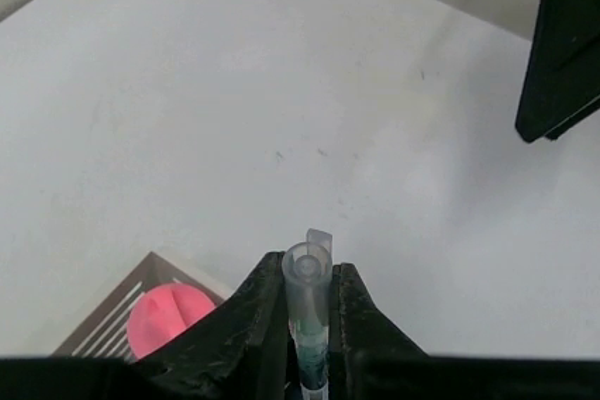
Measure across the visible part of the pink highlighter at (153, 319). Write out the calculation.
Real size ≈ 3.8 cm
Edges: (128, 337), (198, 288)
Apparent size = √((198 − 128)² + (337 − 288)²) = 85 px
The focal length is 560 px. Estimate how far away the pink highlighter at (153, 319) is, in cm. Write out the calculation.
Distance = focal length × real size / apparent size = 560 × 3.8 / 85 = 25.0 cm
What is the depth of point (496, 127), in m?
0.525
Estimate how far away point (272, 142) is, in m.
0.477
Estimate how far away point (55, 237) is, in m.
0.402
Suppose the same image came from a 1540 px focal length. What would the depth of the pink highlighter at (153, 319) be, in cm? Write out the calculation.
Distance = focal length × real size / apparent size = 1540 × 3.8 / 85 = 68.8 cm
